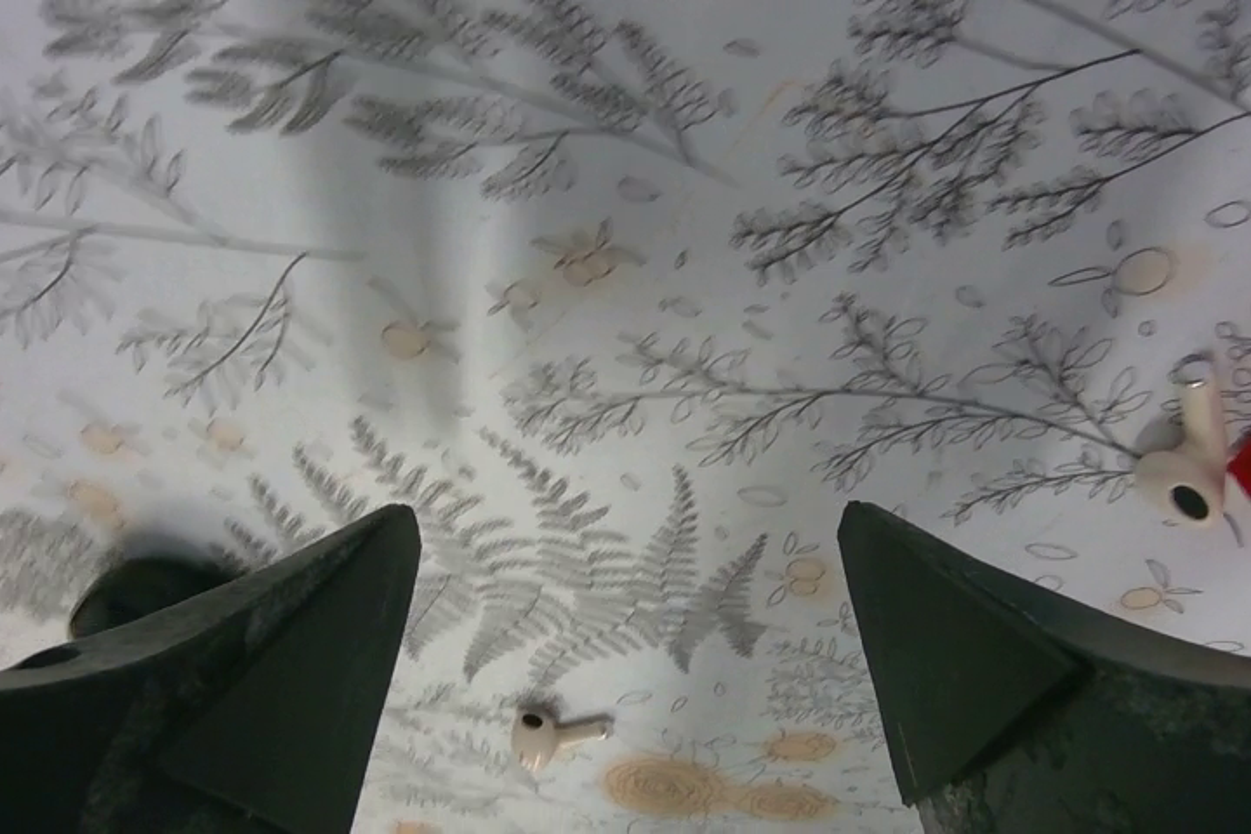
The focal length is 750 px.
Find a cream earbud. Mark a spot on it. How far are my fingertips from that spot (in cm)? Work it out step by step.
Where the fingertips would meet: pixel (628, 518), depth ~ 14.9 cm
Cream earbud: pixel (1180, 473), depth ~ 13.8 cm
Ahead = object depth - fingertip depth = 13.8 - 14.9 = -1.1 cm
Right of the fingertips ~ 10.3 cm
Down from the fingertips ~ -0.9 cm
Distance = sqrt(ahead**2 + right**2 + down**2) = sqrt((-1.1)**2 + 10.3**2 + (-0.9)**2) = 10.4 cm
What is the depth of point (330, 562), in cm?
10.8
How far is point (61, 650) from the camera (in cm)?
7.7
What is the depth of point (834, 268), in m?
0.13
